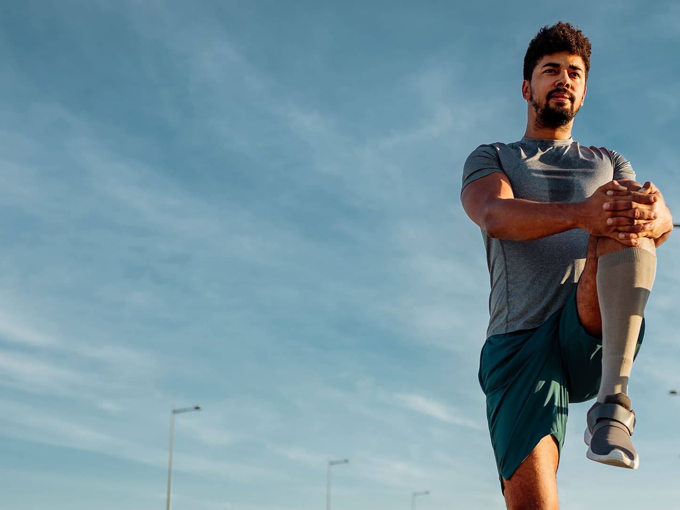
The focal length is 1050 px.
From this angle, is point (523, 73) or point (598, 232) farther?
point (523, 73)

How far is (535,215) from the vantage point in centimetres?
363

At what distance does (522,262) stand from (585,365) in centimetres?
46

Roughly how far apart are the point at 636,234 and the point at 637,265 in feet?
0.33

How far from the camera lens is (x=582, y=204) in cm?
351

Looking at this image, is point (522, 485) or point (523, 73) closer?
point (522, 485)

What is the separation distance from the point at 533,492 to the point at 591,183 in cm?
123

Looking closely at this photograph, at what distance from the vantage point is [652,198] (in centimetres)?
351

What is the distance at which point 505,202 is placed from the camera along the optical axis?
3.75m

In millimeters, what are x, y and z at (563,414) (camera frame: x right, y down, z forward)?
(824, 588, 3821)

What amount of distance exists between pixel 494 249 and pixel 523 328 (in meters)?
0.35

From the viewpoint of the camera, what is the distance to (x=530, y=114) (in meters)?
4.36

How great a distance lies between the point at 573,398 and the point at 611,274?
2.26ft

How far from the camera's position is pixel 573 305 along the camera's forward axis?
148 inches

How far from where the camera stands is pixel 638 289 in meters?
3.47

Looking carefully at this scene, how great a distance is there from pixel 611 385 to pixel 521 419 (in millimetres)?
423

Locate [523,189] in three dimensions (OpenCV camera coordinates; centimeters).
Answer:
(72, -26, 406)

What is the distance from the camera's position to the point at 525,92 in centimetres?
433

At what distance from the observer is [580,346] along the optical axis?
3741 mm

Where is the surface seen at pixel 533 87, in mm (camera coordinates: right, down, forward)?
(788, -680, 4221)
